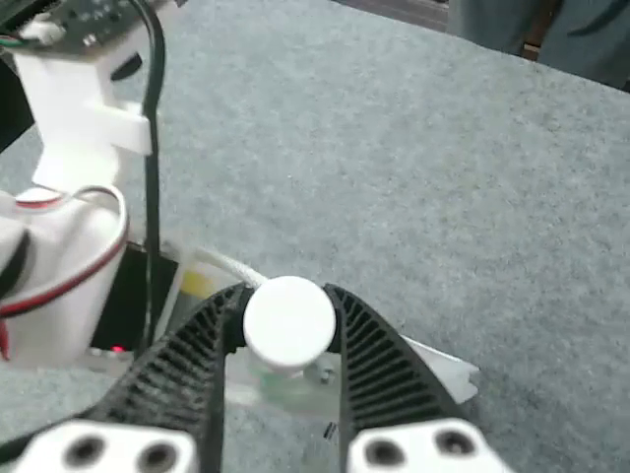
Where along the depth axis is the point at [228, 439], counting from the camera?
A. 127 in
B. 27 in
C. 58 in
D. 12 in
D
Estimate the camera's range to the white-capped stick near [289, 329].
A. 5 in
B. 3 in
A
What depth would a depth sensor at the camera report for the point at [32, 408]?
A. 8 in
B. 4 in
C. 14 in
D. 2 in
C
